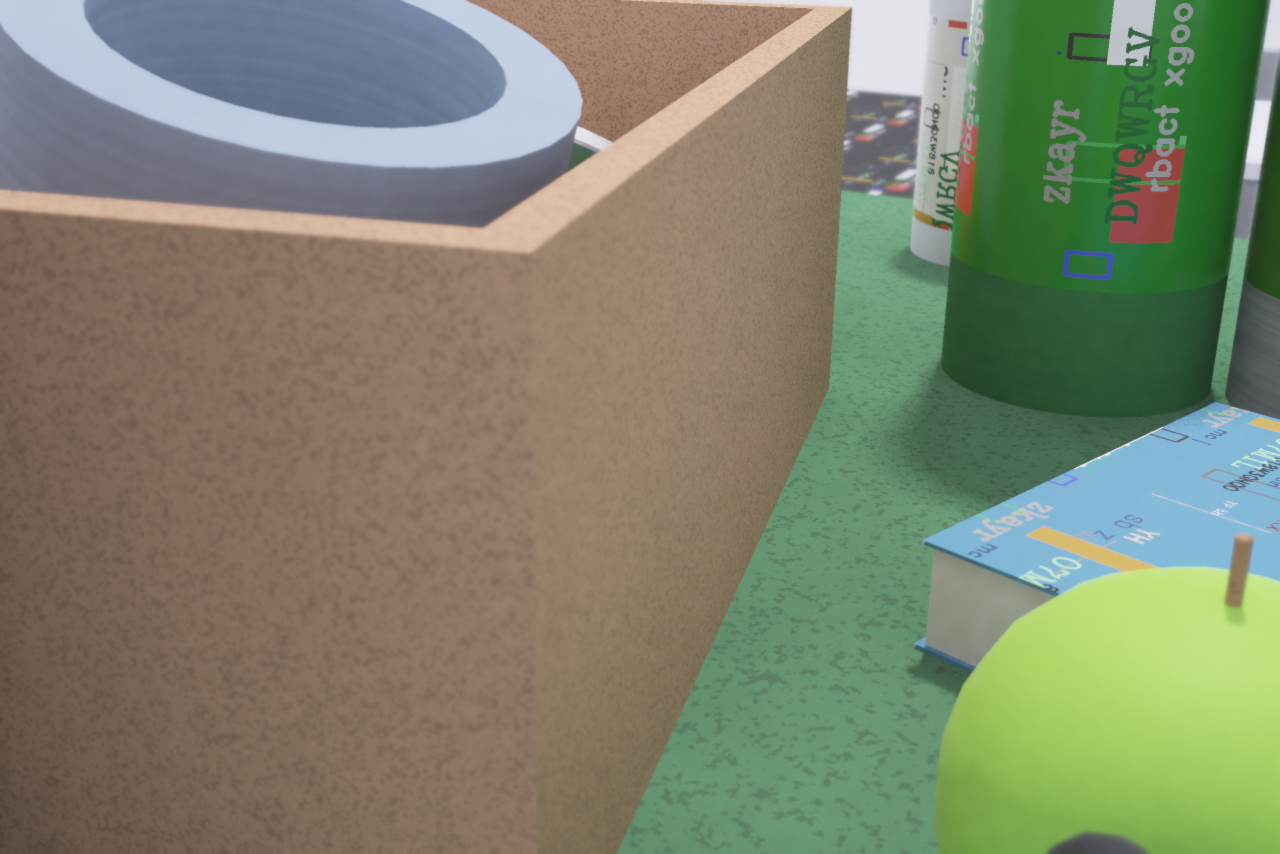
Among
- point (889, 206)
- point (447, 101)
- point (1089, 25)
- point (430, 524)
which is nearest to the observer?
point (430, 524)

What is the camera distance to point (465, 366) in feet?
0.659

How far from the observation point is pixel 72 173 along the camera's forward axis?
0.827 feet

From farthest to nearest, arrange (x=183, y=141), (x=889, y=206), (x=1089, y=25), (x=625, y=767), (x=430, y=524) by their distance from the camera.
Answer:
(x=889, y=206) → (x=1089, y=25) → (x=625, y=767) → (x=183, y=141) → (x=430, y=524)

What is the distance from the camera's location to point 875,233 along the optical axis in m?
0.701

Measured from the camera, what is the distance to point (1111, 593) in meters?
0.224

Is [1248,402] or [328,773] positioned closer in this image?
[328,773]

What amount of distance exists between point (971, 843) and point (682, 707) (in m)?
0.110

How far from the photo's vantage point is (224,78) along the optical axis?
12.76 inches

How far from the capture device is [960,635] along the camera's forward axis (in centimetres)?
33.9

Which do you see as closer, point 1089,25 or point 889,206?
point 1089,25

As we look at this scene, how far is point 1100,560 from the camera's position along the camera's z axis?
0.330 m

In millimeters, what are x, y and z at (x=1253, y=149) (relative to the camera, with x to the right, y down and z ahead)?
(684, -310, 1746)

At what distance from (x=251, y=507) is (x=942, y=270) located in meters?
0.469

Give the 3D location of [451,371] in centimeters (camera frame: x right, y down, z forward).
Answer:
(-2.4, -0.7, 20.2)

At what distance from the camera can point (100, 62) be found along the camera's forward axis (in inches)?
10.01

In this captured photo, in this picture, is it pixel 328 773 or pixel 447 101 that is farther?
pixel 447 101

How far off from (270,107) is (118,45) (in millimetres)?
39

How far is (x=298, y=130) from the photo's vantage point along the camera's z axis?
9.90 inches

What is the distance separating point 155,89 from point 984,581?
7.51 inches

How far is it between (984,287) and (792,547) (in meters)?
0.142

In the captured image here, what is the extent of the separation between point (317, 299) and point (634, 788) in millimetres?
123

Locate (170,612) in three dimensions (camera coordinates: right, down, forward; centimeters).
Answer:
(-6.8, 2.7, 22.7)
